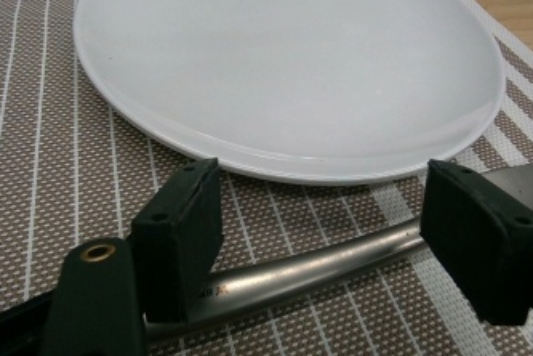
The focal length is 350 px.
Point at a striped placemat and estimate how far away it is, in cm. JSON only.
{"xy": [58, 170], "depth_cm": 12.2}
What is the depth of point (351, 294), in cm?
10.9
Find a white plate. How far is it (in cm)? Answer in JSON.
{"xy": [314, 76], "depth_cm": 16.4}
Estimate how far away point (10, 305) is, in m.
0.095
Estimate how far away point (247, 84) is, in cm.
15.4
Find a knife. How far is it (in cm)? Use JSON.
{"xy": [244, 289], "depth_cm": 9.8}
